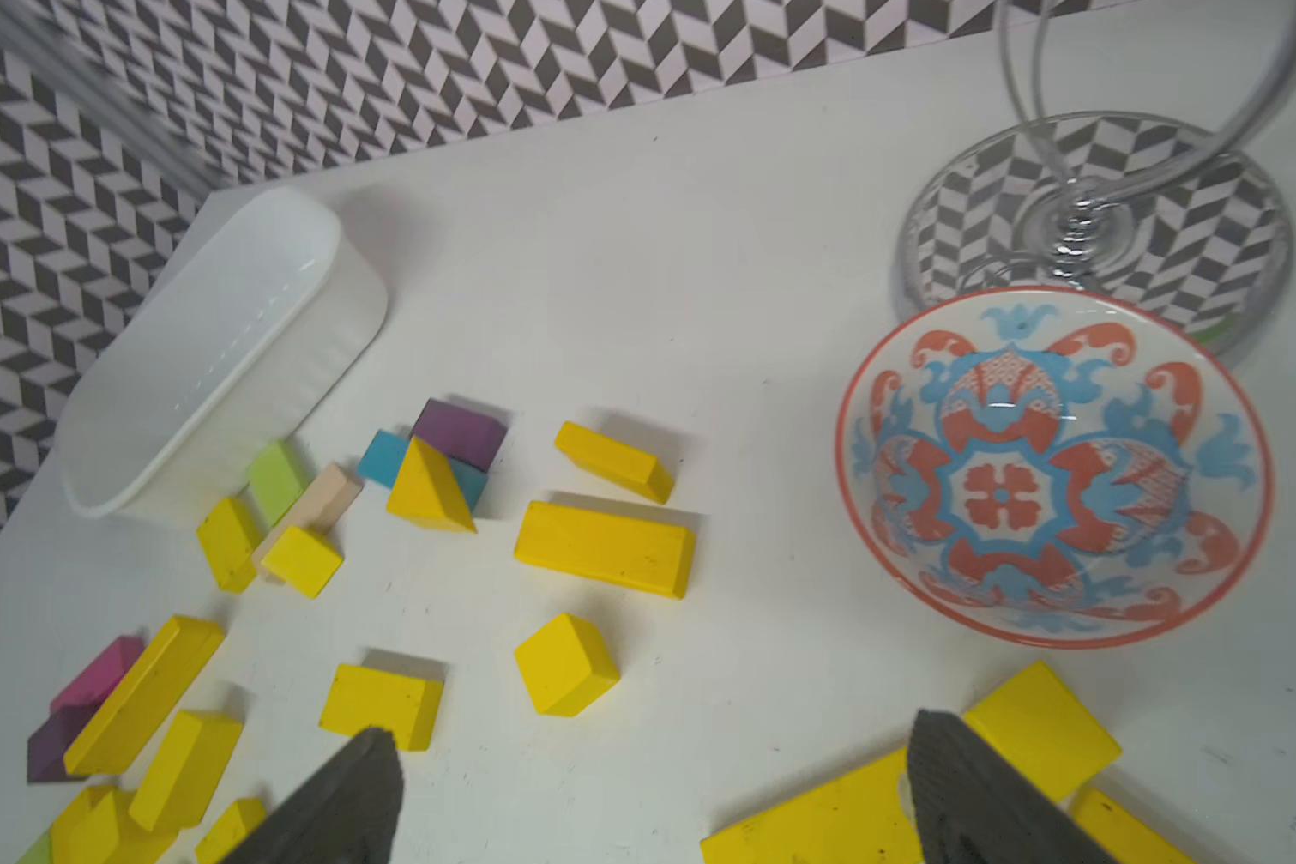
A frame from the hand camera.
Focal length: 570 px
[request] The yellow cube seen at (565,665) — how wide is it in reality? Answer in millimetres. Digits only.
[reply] 39
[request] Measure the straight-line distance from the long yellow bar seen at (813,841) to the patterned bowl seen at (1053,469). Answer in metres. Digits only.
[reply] 0.161
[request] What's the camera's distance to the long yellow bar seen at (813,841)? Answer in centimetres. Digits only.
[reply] 20.5
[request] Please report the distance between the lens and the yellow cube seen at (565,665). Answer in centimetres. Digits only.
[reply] 25.0
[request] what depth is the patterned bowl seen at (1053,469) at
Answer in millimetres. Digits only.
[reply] 228
